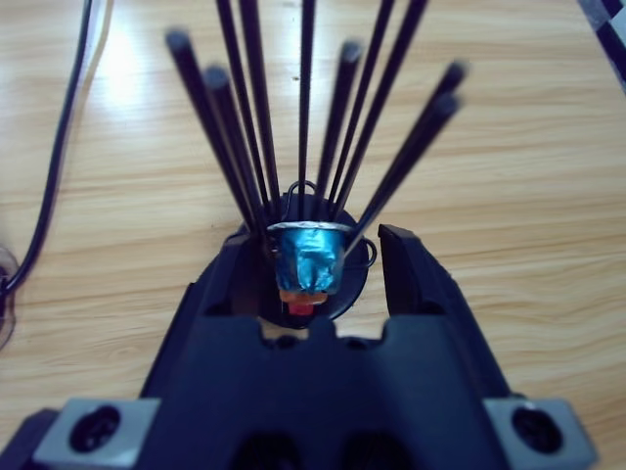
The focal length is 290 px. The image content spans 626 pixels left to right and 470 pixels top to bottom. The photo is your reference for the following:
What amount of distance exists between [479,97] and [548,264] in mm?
178

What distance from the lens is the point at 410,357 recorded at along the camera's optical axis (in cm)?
5.9

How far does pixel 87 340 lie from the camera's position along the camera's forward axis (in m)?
0.209

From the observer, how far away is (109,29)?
0.921 ft

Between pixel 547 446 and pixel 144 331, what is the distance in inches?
9.41

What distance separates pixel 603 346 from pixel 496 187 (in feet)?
0.534

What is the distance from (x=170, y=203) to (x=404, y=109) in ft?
0.765

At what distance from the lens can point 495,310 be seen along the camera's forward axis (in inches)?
9.48

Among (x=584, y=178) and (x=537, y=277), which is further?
(x=584, y=178)

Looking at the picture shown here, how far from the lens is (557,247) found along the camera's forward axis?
0.261 metres

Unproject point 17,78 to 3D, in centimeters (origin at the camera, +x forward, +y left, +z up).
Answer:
(25.9, 28.9, 16.1)

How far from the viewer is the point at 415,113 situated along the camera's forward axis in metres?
0.284

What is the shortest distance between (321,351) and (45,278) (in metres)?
0.263

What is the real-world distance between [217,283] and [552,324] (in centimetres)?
27.9

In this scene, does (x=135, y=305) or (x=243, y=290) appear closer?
(x=243, y=290)

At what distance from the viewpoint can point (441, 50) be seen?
0.307m

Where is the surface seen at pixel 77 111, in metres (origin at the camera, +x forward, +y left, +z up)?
(0.255, 0.218, 0.123)

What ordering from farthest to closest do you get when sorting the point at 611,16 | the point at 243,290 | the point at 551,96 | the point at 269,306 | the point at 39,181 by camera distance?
the point at 611,16
the point at 551,96
the point at 39,181
the point at 269,306
the point at 243,290

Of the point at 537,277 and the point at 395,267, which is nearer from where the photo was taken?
the point at 395,267

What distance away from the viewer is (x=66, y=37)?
27.5 centimetres

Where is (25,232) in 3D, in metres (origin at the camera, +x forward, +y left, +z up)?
(0.225, 0.235, 0.013)

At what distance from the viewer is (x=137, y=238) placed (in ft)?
0.760

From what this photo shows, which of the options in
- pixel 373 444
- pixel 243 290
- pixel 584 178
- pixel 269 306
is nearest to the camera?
pixel 373 444
